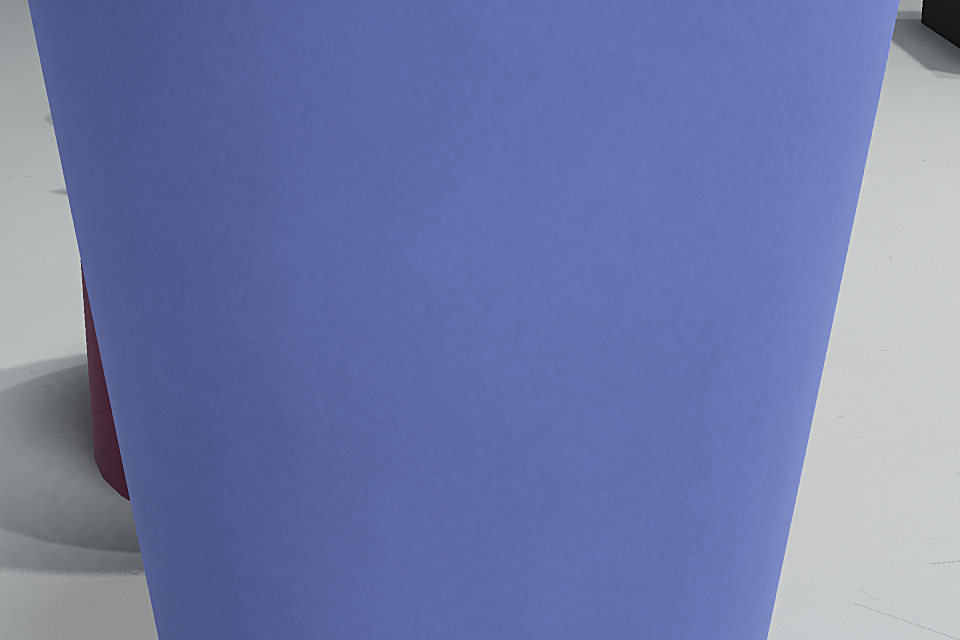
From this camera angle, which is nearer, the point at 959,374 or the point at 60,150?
the point at 60,150

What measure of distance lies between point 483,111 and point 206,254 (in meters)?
0.029

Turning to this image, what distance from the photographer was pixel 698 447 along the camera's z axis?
152 mm

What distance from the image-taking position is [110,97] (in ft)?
0.475

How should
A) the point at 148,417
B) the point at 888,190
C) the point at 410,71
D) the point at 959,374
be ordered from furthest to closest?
the point at 888,190 → the point at 959,374 → the point at 148,417 → the point at 410,71

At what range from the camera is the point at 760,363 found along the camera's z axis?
154mm

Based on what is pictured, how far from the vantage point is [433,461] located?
0.476 ft

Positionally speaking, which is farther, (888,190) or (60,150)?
(888,190)

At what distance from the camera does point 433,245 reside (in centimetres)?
13.7

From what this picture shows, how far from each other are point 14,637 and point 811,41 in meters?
0.160

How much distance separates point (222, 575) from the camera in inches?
6.27

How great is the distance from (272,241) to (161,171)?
13 mm

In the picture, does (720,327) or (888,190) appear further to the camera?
(888,190)

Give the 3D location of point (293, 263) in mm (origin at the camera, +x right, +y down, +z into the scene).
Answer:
(-16, -5, 140)

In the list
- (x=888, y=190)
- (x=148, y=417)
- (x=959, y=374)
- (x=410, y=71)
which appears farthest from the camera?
(x=888, y=190)

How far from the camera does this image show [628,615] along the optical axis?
0.156 metres

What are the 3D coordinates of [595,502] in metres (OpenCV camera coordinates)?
(0.011, 0.017, 0.149)

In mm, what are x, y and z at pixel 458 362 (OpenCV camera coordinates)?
(-2, 4, 141)

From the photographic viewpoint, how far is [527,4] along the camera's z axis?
0.422 ft

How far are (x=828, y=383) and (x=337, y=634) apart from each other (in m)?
0.223

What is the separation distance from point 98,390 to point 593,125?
185 millimetres

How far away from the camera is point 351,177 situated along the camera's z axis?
13.5 centimetres
